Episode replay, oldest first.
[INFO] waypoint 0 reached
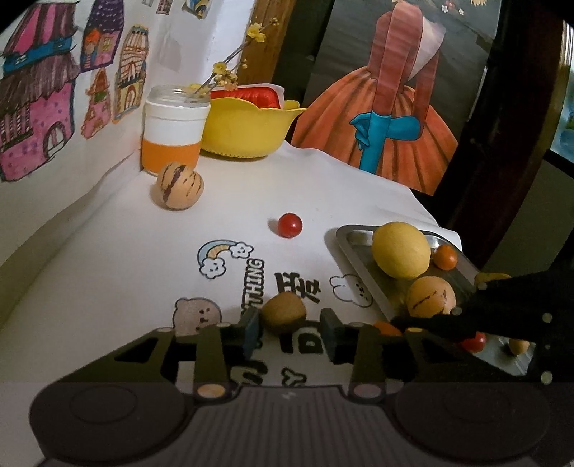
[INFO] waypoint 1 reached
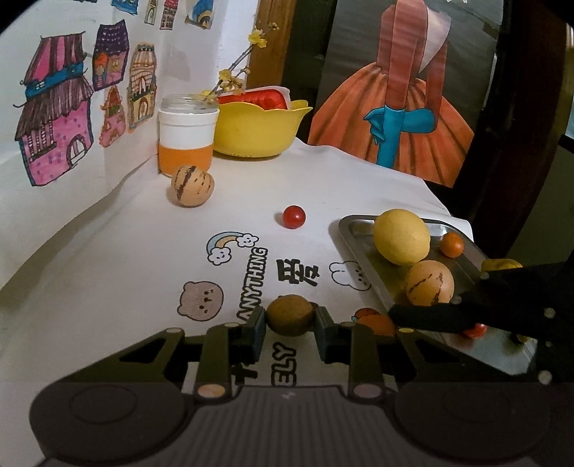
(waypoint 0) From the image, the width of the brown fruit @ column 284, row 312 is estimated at 3 cm.
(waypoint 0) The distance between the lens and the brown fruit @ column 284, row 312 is 15 cm.
